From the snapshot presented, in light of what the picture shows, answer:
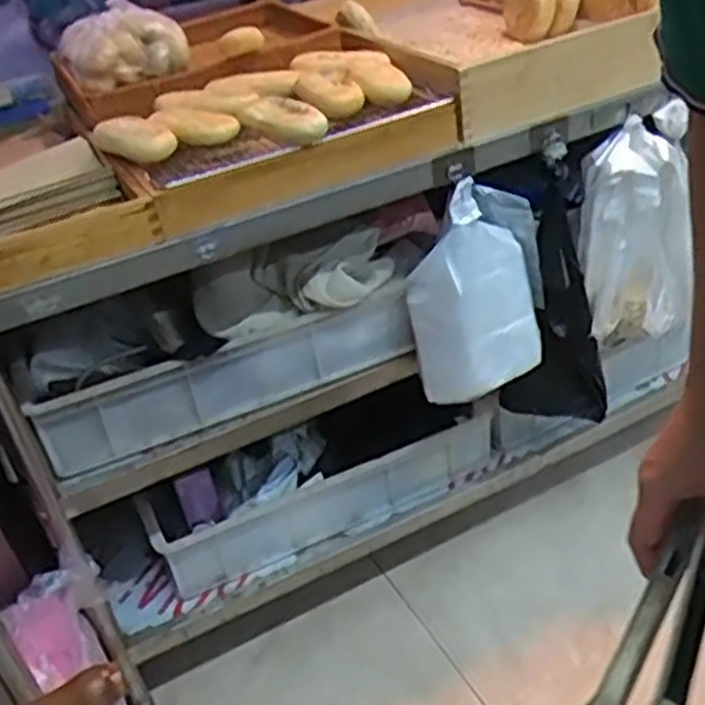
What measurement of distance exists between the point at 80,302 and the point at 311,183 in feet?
1.006

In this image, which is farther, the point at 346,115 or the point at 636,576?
the point at 636,576

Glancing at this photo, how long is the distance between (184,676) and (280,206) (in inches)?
33.42

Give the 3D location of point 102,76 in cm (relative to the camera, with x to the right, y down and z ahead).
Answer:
(-36.4, -40.3, 122.1)

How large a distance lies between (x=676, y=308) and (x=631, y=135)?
0.272m

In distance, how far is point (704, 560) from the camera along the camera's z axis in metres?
0.512

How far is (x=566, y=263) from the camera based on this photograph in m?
1.235

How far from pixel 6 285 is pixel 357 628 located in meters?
0.859

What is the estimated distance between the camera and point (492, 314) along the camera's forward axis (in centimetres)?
118.0

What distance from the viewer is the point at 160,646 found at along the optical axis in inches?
51.69

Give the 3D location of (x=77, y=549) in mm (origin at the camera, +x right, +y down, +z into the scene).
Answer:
(-371, 266, 1141)

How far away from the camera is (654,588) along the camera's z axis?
0.540 meters

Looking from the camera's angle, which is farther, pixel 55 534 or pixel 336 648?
pixel 336 648

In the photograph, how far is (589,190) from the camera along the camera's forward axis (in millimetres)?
1206

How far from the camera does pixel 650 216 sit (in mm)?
1213

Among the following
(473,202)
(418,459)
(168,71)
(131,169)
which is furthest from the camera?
(418,459)

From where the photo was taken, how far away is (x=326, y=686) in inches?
54.28

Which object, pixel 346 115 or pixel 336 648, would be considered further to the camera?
pixel 336 648

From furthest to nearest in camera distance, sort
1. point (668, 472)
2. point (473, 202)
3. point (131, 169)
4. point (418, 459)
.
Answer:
1. point (418, 459)
2. point (473, 202)
3. point (131, 169)
4. point (668, 472)

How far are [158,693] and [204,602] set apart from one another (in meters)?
0.201

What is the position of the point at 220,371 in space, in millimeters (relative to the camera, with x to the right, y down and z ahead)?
(-177, 26, 1131)

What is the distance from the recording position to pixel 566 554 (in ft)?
4.983

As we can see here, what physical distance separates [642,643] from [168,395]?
74.7 centimetres
